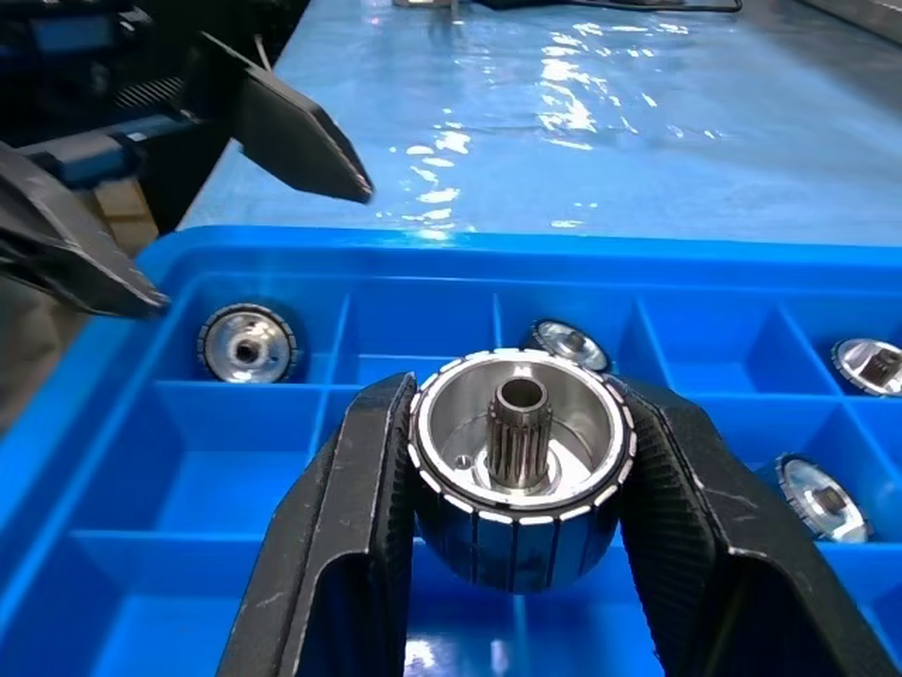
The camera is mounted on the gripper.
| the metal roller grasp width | 0.03 m |
